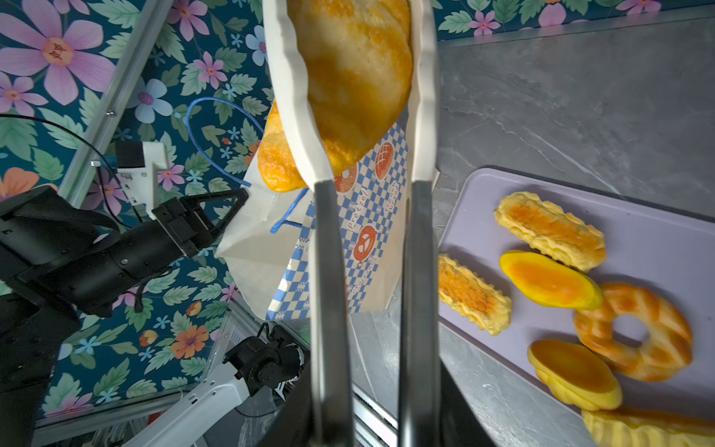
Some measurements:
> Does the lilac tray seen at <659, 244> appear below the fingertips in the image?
No.
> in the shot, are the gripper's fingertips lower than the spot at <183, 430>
No.
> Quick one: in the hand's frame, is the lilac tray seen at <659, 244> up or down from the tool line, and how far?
Down: 9.0 centimetres.
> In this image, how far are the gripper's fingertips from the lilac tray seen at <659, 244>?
43.8 centimetres.
